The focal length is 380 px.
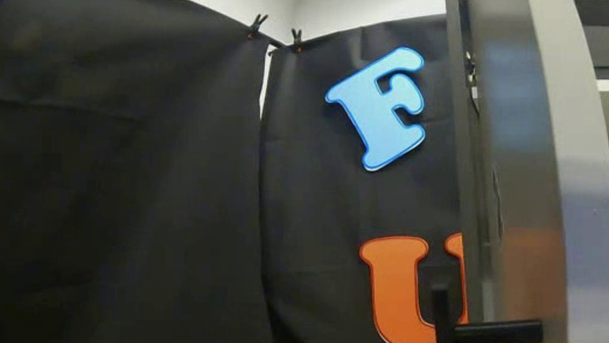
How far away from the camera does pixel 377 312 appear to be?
0.772 meters

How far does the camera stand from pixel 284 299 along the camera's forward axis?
880 mm

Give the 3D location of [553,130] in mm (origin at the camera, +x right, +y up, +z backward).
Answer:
(61, 15, -80)

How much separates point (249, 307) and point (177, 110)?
511 mm

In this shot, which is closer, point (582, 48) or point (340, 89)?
point (582, 48)

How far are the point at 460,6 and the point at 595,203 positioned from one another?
0.367m

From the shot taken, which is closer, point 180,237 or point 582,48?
point 582,48

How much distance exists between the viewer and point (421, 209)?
0.789 m

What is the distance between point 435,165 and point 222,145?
494 millimetres

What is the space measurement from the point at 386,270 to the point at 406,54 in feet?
2.042

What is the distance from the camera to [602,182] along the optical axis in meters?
0.070

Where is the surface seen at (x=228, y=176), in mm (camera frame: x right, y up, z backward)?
(-177, -6, -857)

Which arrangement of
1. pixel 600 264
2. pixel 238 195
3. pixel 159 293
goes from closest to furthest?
pixel 600 264, pixel 159 293, pixel 238 195

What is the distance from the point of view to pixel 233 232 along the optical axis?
2.714 ft

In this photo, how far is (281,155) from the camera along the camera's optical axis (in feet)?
3.211

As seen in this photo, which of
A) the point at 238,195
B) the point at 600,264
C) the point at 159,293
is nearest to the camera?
the point at 600,264

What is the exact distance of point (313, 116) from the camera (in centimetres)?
99.2

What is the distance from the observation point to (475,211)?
285 mm

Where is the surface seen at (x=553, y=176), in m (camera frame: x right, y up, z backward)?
(0.062, 0.001, -0.080)

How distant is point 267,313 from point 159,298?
0.938 feet

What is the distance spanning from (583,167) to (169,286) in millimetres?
730

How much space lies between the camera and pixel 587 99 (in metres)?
0.077

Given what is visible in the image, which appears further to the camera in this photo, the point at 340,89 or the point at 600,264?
the point at 340,89
